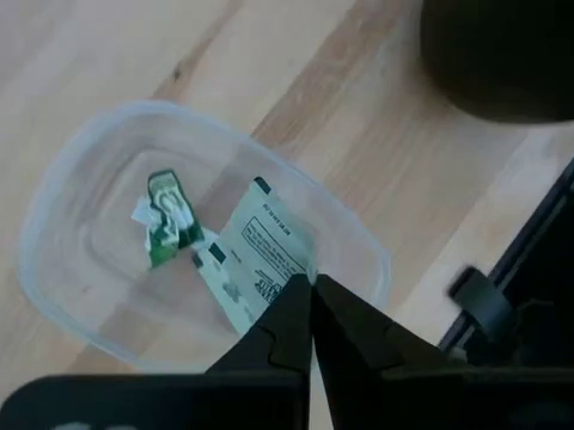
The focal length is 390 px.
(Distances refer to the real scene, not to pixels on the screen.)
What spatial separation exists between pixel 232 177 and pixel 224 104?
3.7cm

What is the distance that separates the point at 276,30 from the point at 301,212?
0.311 ft

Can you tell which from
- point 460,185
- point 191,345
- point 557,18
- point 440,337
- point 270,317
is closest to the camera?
point 270,317

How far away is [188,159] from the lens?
0.19m

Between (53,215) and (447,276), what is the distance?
23.7 cm

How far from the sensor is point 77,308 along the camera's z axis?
189 millimetres

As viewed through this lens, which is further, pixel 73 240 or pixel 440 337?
pixel 440 337

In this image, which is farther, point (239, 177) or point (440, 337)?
point (440, 337)

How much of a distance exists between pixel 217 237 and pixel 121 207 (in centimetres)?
4.9

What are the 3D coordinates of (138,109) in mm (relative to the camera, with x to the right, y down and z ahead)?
(-70, -50, 180)

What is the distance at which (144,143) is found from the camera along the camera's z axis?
183mm

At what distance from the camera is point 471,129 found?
0.24 metres

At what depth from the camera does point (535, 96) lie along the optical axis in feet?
0.58

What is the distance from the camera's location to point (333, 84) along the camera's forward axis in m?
0.21

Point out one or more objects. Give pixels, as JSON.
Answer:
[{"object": "packet", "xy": [255, 259]}]

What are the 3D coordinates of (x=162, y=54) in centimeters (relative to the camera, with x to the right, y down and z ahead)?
(-5.8, -7.5, 17.8)

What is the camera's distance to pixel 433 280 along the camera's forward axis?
0.26m

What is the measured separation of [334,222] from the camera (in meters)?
0.23
